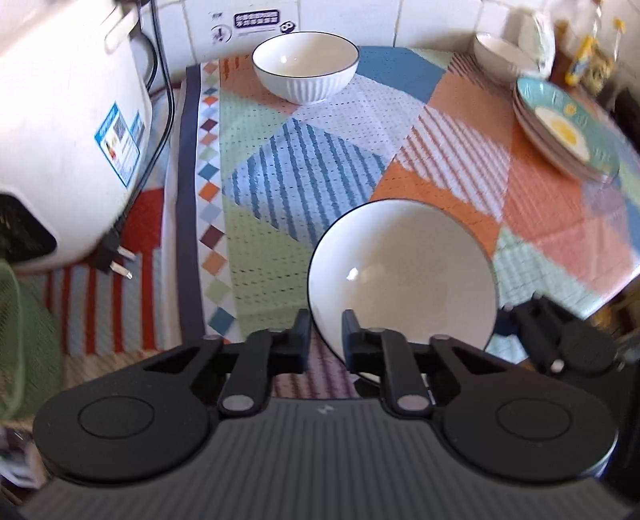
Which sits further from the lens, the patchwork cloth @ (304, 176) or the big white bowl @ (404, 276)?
The patchwork cloth.

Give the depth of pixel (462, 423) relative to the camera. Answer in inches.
~2.0 inches.

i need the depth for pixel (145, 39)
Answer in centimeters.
~27.8 centimeters.

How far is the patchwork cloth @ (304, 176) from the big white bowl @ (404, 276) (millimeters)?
~137 millimeters.

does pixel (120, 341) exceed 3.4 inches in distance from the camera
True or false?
True.

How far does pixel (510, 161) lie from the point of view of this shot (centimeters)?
~29.9 centimeters.

